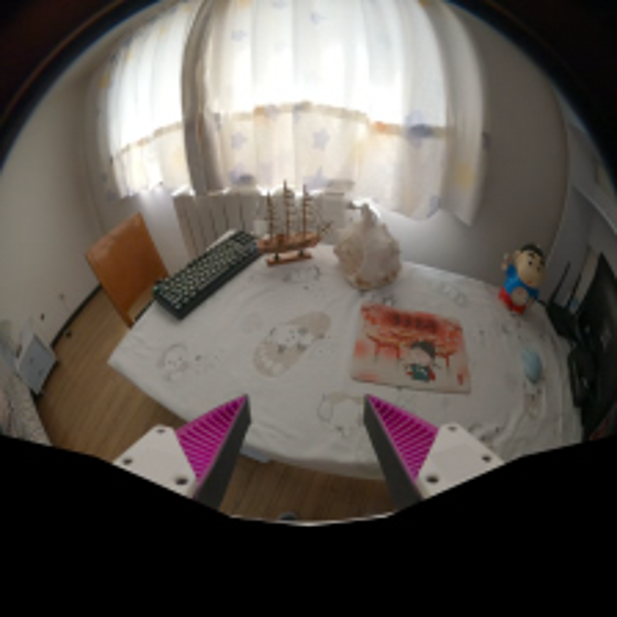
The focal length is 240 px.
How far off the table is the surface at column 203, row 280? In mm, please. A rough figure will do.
40 mm

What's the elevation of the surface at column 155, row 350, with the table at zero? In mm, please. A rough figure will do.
0 mm

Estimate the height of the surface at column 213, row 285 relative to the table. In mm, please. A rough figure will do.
24 mm

